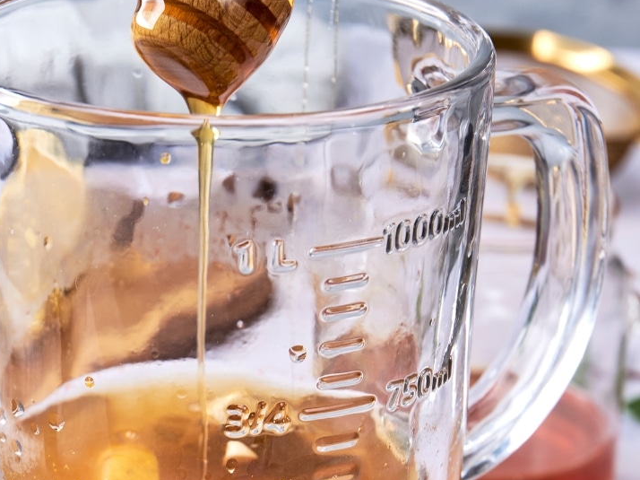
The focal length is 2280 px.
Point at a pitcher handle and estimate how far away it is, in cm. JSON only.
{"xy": [550, 266], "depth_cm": 48.9}
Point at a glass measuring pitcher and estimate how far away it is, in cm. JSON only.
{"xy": [228, 436], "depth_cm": 46.5}
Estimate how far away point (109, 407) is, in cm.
47.0
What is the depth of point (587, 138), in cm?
46.9
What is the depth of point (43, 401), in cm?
45.6
